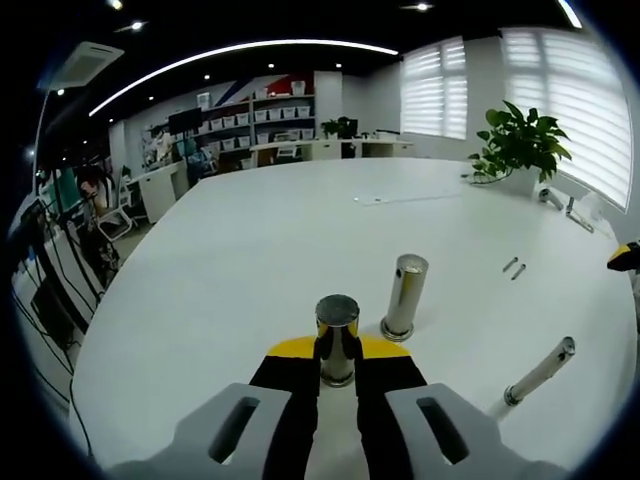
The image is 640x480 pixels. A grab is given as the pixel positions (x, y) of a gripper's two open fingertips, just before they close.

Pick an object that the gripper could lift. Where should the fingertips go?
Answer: [[355, 301], [445, 293]]

